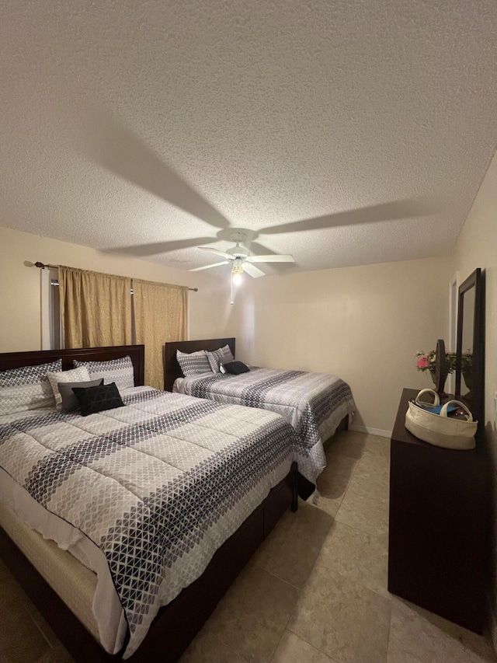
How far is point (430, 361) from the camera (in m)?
2.262
